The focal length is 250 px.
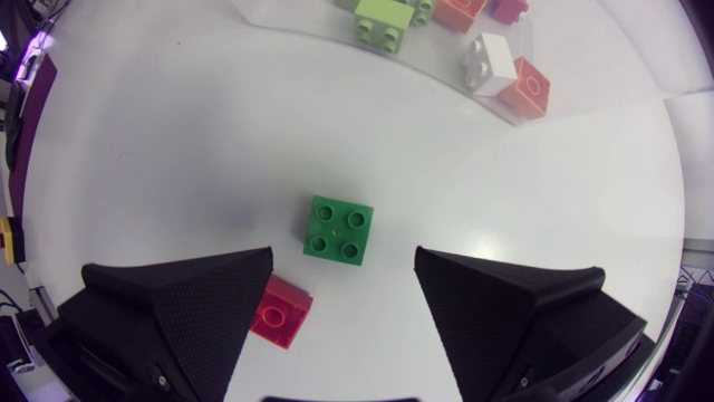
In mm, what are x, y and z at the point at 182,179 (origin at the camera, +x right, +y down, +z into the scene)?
(-113, -6, 149)

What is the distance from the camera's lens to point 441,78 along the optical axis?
0.147 m

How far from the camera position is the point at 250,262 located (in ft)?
0.282

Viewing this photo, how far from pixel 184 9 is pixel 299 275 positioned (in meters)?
0.256

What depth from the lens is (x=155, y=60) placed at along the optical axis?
6.11 inches

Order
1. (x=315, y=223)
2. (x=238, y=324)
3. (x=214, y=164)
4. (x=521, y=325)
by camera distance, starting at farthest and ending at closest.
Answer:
(x=214, y=164)
(x=315, y=223)
(x=238, y=324)
(x=521, y=325)

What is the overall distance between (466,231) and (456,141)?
5.8 centimetres

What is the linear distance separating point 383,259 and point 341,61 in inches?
5.04

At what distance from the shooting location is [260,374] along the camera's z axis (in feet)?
0.460

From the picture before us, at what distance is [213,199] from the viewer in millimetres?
148

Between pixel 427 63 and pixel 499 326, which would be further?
pixel 427 63

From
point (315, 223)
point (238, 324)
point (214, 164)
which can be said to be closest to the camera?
point (238, 324)

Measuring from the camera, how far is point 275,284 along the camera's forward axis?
132 millimetres

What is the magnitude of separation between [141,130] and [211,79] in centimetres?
7.5

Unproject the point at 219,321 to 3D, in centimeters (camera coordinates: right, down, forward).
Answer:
(-3.9, 4.0, 6.3)

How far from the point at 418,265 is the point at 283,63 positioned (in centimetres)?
14.7

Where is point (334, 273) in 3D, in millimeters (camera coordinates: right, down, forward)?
(-8, 50, 145)

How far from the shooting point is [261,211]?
0.147m

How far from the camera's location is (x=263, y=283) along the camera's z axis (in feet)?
0.321

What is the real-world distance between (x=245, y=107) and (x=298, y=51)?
52 millimetres

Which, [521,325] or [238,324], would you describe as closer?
[521,325]

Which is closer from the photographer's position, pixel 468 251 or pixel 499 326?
pixel 499 326

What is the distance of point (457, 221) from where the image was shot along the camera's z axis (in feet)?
0.481
